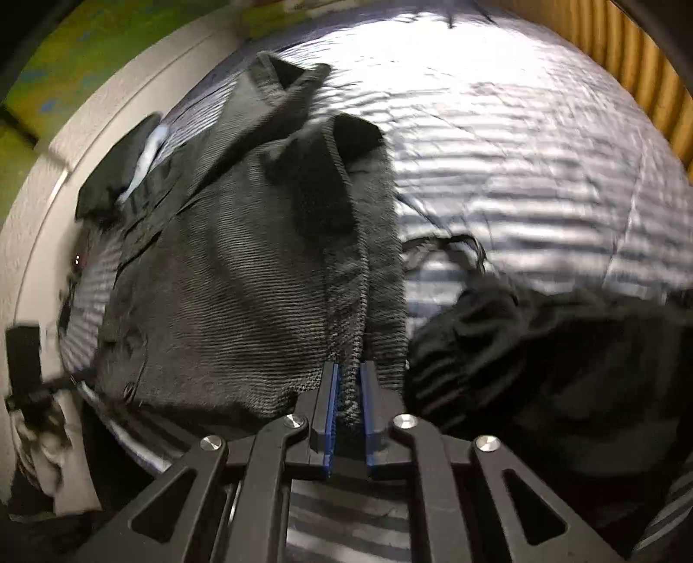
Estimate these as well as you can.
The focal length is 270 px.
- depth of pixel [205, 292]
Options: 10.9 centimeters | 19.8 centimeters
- 19.8 centimeters
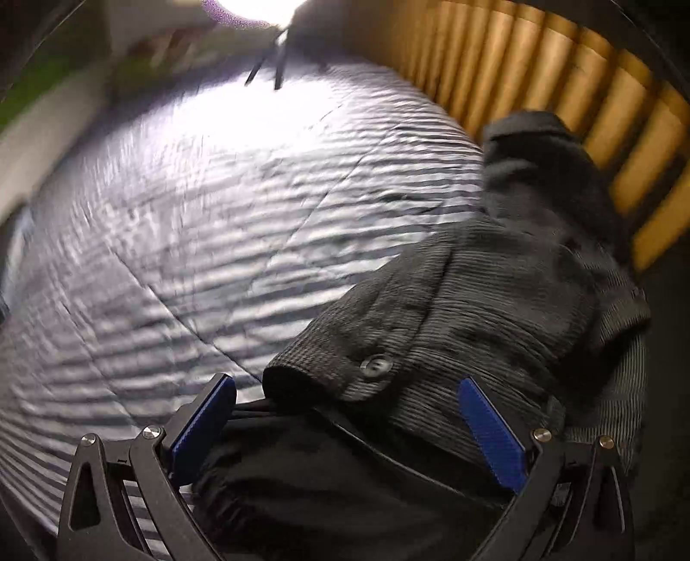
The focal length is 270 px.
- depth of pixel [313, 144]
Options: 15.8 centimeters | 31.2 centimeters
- 31.2 centimeters
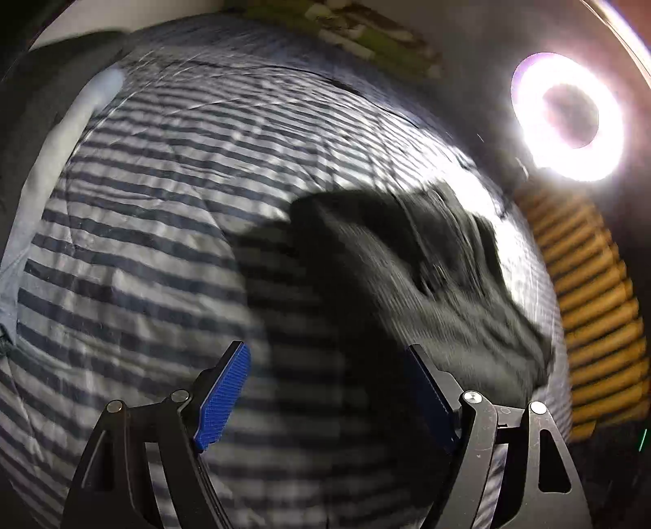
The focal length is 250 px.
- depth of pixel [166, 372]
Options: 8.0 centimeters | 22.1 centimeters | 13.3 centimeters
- 13.3 centimeters
